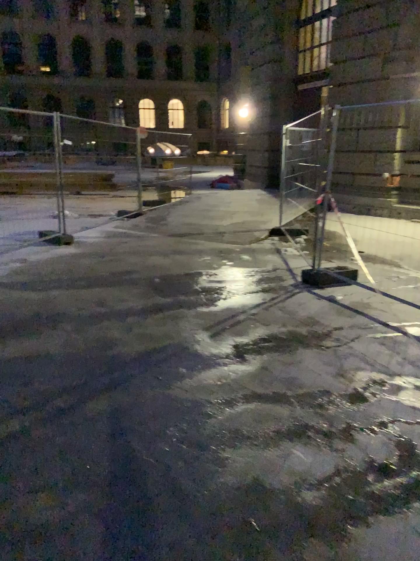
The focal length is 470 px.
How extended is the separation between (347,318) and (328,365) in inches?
41.8

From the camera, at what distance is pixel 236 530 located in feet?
6.13

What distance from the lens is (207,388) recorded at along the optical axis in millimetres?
3000

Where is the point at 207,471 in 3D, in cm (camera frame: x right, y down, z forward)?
(-1, 93, 221)

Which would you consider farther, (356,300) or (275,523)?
(356,300)

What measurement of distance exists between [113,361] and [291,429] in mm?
1385

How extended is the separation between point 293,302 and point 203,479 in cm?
274

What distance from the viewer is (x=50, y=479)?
83.6 inches

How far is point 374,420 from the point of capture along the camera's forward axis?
2.67 metres

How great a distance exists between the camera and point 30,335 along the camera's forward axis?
3732mm

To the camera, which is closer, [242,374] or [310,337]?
[242,374]

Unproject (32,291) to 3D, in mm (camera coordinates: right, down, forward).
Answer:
(-1821, 177, 4805)

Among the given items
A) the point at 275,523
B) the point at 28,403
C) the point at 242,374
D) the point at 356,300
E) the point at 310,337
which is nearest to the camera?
the point at 275,523

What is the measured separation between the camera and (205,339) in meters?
3.77

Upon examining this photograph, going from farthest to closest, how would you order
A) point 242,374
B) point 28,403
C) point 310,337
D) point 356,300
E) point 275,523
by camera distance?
point 356,300 > point 310,337 > point 242,374 > point 28,403 > point 275,523

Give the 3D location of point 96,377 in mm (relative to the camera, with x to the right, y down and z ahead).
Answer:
(-752, 683, 3100)

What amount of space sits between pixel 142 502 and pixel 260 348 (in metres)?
1.80

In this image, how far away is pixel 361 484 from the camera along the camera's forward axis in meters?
2.16

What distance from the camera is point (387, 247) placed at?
449 cm

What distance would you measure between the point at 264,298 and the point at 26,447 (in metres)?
2.92

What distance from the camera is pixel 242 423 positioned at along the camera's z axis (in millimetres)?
2623

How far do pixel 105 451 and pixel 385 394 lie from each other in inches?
69.2

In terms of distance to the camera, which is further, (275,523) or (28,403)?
(28,403)
